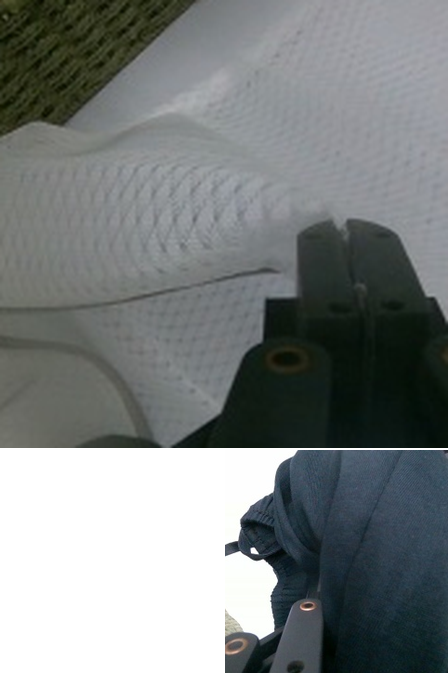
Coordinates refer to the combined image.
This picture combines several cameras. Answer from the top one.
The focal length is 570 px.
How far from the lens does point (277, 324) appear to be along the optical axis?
9.3cm

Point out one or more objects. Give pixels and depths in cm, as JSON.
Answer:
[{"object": "netting", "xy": [136, 235], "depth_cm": 16.7}]

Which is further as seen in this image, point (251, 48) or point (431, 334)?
point (251, 48)

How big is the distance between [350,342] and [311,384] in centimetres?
1.6

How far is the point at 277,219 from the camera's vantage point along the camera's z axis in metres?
0.15

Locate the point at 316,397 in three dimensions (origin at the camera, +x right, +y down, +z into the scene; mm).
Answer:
(11, 20, 63)

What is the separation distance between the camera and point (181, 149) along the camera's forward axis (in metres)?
0.18

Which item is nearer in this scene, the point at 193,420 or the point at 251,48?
the point at 193,420

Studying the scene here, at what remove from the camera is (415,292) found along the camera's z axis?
8.4cm

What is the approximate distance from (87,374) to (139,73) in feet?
0.59

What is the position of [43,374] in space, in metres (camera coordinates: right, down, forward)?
(-0.087, 0.073, 0.286)

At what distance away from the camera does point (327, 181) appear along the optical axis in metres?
0.27

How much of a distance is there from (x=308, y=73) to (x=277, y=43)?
0.03 meters

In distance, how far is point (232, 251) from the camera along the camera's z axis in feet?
0.52

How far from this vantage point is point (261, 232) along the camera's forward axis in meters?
0.15

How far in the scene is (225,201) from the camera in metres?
0.16

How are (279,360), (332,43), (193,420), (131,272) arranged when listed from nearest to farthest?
1. (279,360)
2. (131,272)
3. (193,420)
4. (332,43)

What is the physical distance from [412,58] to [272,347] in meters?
0.25
